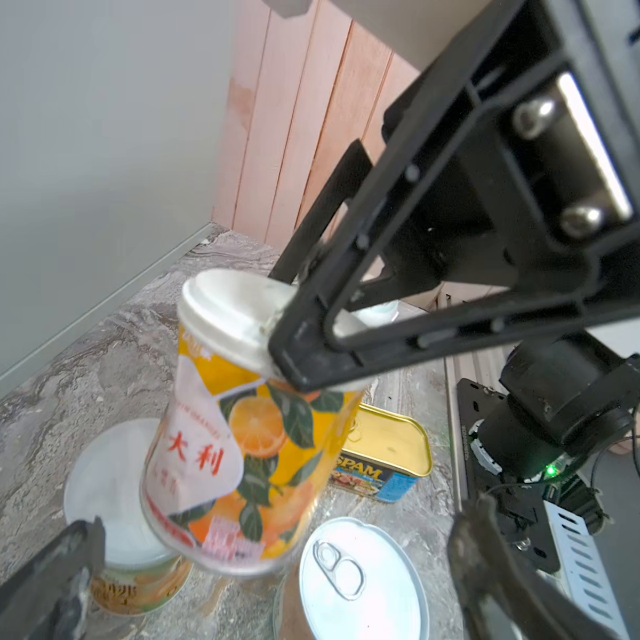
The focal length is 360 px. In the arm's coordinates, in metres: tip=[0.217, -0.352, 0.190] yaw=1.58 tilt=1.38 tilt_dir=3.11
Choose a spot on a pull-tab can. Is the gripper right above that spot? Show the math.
Pull-tab can: pixel (356, 576)
Where the gripper would land: (256, 564)
Error right in the image ≈ 0.077 m
Error up in the image ≈ 0.039 m (measured parallel to the ground, though from here the point appears below the landing spot)
Image right, in the arm's axes = (cos(yaw), sin(yaw)) = (cos(1.58), sin(1.58)) = (-0.009, 1.000)
Image up, in the arm's axes = (-sin(yaw), cos(yaw)) = (-1.000, -0.009)
Move = error right × image right + error up × image up = 0.077 × (-0.009, 1.000) + 0.039 × (-1.000, -0.009) = (-0.040, 0.077) m
Goal = tip + move = (0.217, -0.352) + (-0.040, 0.077) = (0.177, -0.275) m
Length of the move = √((-0.040)² + 0.077²) = 0.087 m
Lined up (within 0.02 m)? 0.087 ≥ 0.02, so no
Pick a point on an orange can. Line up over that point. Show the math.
Orange can: pixel (244, 460)
Where the gripper would land: (256, 564)
Error right in the image ≈ -0.008 m
Error up in the image ≈ 0.014 m
Image right, in the arm's axes = (cos(yaw), sin(yaw)) = (cos(1.58), sin(1.58)) = (-0.009, 1.000)
Image up, in the arm's axes = (-sin(yaw), cos(yaw)) = (-1.000, -0.009)
Move = error right × image right + error up × image up = -0.008 × (-0.009, 1.000) + 0.014 × (-1.000, -0.009) = (-0.014, -0.008) m
Goal = tip + move = (0.217, -0.352) + (-0.014, -0.008) = (0.203, -0.360) m
Length of the move = √((-0.014)² + (-0.008)²) = 0.016 m
Lined up to begin with (within 0.02 m)? 0.016 < 0.02, so yes
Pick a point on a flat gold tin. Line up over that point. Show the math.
Flat gold tin: pixel (383, 455)
Where the gripper would land: (256, 564)
Error right in the image ≈ 0.121 m
Error up in the image ≈ 0.126 m
Image right, in the arm's axes = (cos(yaw), sin(yaw)) = (cos(1.58), sin(1.58)) = (-0.009, 1.000)
Image up, in the arm's axes = (-sin(yaw), cos(yaw)) = (-1.000, -0.009)
Move = error right × image right + error up × image up = 0.121 × (-0.009, 1.000) + 0.126 × (-1.000, -0.009) = (-0.127, 0.120) m
Goal = tip + move = (0.217, -0.352) + (-0.127, 0.120) = (0.090, -0.232) m
Length of the move = √((-0.127)² + 0.120²) = 0.175 m
Lined up to begin with (within 0.02 m)? 0.175 ≥ 0.02, so no
